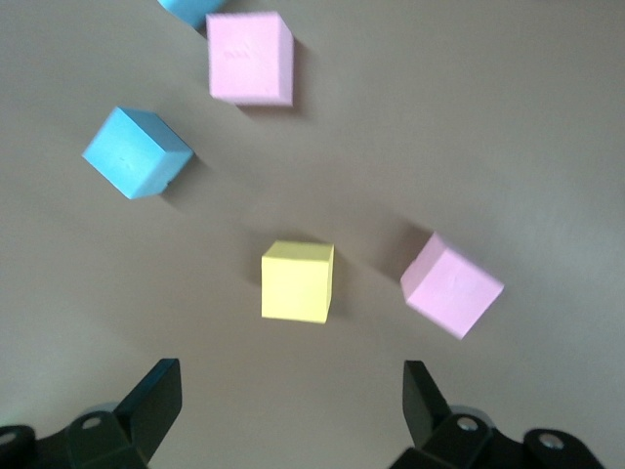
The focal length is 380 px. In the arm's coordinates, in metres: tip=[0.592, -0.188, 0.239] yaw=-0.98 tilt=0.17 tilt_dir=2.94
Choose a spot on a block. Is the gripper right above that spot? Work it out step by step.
Block: at (135, 150)
Where the gripper would land: (329, 262)
Gap right in the image ≈ -0.175 m
Gap up in the image ≈ 0.107 m
Image right, in the arm's axes = (cos(yaw), sin(yaw)) = (cos(-0.98), sin(-0.98)) = (0.557, -0.830)
Image up, in the arm's axes = (-sin(yaw), cos(yaw)) = (0.830, 0.557)
Move = gap right × image right + gap up × image up = -0.175 × (0.557, -0.830) + 0.107 × (0.830, 0.557) = (-0.009, 0.205) m
New position = tip + move = (0.592, -0.188) + (-0.009, 0.205) = (0.583, 0.017) m
Distance to move = √((-0.009)² + 0.205²) = 0.205 m
Lined up (within 0.02 m)? 0.205 ≥ 0.02, so no
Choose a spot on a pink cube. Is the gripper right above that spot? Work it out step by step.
Pink cube: at (250, 44)
Where the gripper would land: (329, 262)
Gap right in the image ≈ -0.062 m
Gap up in the image ≈ 0.188 m
Image right, in the arm's axes = (cos(yaw), sin(yaw)) = (cos(-0.98), sin(-0.98)) = (0.557, -0.830)
Image up, in the arm's axes = (-sin(yaw), cos(yaw)) = (0.830, 0.557)
Move = gap right × image right + gap up × image up = -0.062 × (0.557, -0.830) + 0.188 × (0.830, 0.557) = (0.122, 0.156) m
New position = tip + move = (0.592, -0.188) + (0.122, 0.156) = (0.714, -0.032) m
Distance to move = √(0.122² + 0.156²) = 0.198 m
Lined up (within 0.02 m)? 0.198 ≥ 0.02, so no
